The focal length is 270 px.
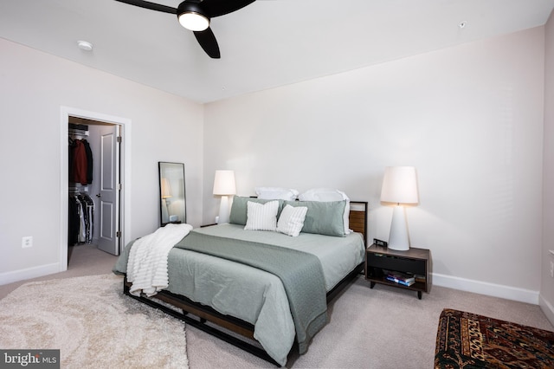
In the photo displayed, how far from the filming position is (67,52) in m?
3.31

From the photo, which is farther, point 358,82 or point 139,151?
point 139,151

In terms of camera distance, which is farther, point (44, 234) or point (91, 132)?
point (91, 132)

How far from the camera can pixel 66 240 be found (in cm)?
355

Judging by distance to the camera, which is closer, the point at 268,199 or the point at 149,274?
the point at 149,274

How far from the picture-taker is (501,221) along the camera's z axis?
109 inches

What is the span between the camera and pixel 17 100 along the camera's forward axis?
3.14m

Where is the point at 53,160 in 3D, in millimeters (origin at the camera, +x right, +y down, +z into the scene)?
(-2871, -305, 3428)

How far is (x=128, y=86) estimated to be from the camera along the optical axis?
13.7 ft

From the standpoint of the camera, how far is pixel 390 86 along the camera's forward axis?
338 cm

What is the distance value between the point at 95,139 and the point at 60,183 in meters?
1.71

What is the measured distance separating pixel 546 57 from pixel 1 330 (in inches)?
210

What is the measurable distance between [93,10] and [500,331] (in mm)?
3796

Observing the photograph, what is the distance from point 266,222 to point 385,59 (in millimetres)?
2510

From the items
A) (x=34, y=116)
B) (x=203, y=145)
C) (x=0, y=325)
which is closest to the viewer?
(x=0, y=325)

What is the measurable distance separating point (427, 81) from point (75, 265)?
5.19 metres

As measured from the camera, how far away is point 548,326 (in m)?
2.24

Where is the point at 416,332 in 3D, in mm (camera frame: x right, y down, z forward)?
(1131, 1195, 2162)

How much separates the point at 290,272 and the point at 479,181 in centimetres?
239

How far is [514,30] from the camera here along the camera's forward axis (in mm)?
2697

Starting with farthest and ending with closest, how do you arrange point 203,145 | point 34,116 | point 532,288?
point 203,145 → point 34,116 → point 532,288

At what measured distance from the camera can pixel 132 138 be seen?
428 centimetres

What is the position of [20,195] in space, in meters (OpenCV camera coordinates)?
(-3.05, 0.13, 3.18)
